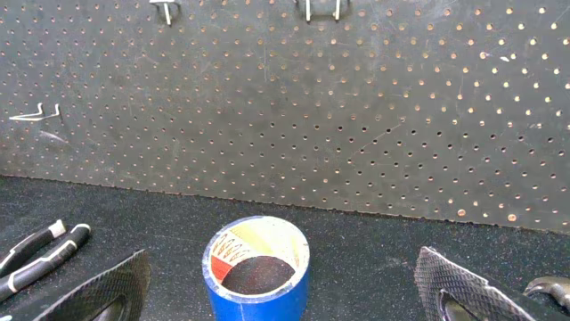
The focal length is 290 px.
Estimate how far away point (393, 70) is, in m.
0.291
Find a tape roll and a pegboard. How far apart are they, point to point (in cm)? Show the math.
Tape roll: pixel (256, 253), depth ≈ 30.1 cm
Pegboard: pixel (386, 111), depth ≈ 30.8 cm
Gap across the image ≈ 20.2 cm
Depth gap = 30.8 − 30.1 = 0.7 cm
Total distance = √(gap across the image² + depth gap²) = √(20.2² + 0.7²) = 20.2 cm
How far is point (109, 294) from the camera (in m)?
0.075
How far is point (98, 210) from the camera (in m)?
0.379
